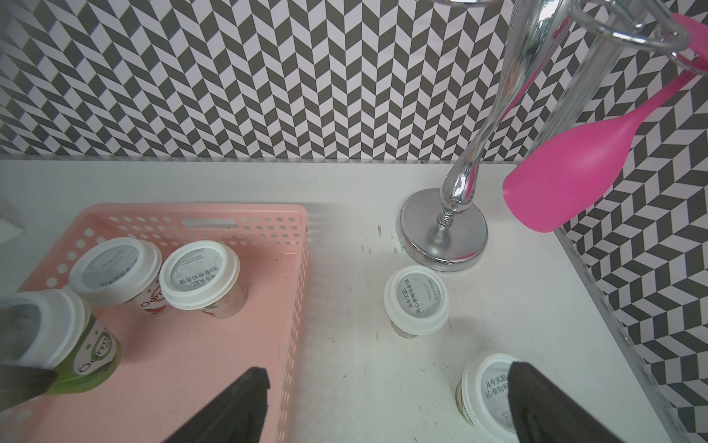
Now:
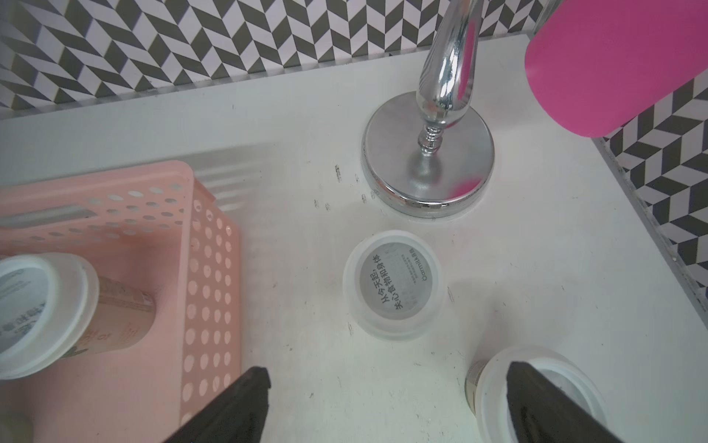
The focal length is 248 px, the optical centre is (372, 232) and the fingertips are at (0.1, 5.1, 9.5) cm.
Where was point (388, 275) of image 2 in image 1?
[413, 292]
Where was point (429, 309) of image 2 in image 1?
[437, 317]
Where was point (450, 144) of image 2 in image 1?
[458, 225]
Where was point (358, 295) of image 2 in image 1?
[394, 299]
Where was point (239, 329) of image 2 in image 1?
[302, 320]
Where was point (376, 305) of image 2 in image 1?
[405, 307]
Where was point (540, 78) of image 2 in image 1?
[511, 196]
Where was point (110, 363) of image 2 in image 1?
[211, 326]
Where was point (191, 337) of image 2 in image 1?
[294, 312]
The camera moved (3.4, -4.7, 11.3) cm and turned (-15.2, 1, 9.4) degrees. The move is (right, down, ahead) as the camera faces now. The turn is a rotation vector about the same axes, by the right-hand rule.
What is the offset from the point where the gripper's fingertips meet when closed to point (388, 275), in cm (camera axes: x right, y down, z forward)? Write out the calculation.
Match in image 1: (413, 292)
Lens distortion: small
Corrected for the turn = (413, 292) rotated by (15.2, -1, -9.4) degrees = (411, 218)
Shift in y = 218 - 275 = -57 px
Pixels from centre = 218 - 232 = -14 px
Depth = (focal length * move down - pixels from centre * move ahead) / shift = (248 * (-4.7) - (-14) * 11.3) / (-57) = (-1165.6 - (-158.2)) / (-57) = -1007.4 / (-57) = 17.7 cm
Right of the camera: about 1.1 cm
Down from the camera: about 2.9 cm
From the fingertips = (right, down, depth) - fingertips = (1.1, 2.9, 17.7) - (0.1, 5.1, 9.5) = (1.0, -2.2, 8.2) cm
If I closed now, would that point be between the fingertips? no
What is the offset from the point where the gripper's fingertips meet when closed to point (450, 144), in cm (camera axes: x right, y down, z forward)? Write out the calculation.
Match in image 1: (458, 225)
Lens distortion: small
Corrected for the turn = (458, 225) rotated by (15.2, -1, -9.4) degrees = (450, 143)
Shift in y = 143 - 144 = -1 px, too small to triangulate
Depth by eye: about 27.6 cm
Right of the camera: about 8.7 cm
Down from the camera: about -9.1 cm
From the fingertips = (right, down, depth) - fingertips = (8.7, -9.1, 27.6) - (0.1, 5.1, 9.5) = (8.6, -14.2, 18.1) cm
If I closed now, would that point be between the fingertips? no
